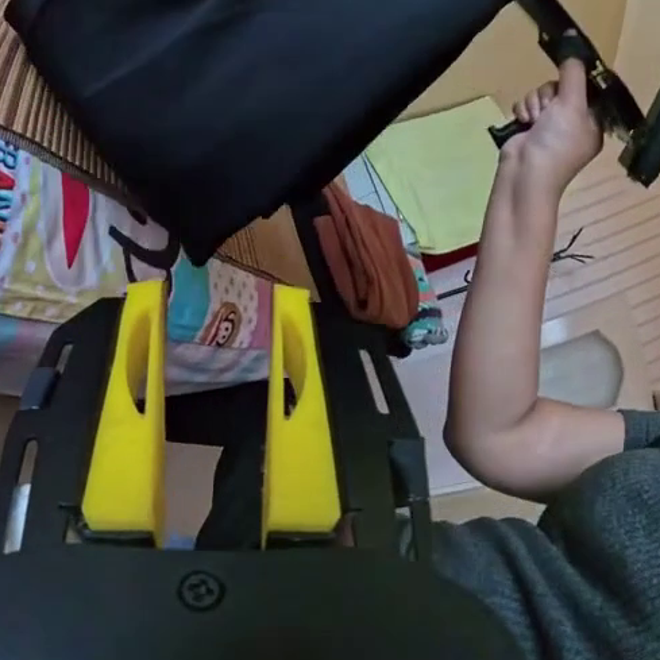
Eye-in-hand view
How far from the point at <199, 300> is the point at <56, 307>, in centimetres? 15.5 centimetres
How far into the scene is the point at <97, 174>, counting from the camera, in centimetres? 24.1 centimetres
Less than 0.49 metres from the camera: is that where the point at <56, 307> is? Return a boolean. true
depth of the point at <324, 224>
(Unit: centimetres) 72.4 centimetres
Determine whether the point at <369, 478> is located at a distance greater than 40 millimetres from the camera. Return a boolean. true
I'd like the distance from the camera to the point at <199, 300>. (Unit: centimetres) 35.2 centimetres
